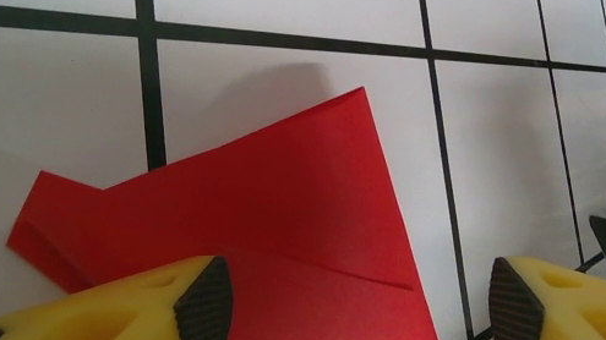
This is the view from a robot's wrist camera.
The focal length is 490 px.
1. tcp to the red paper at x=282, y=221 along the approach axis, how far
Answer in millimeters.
21 mm.
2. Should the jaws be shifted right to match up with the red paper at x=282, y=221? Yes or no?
No.
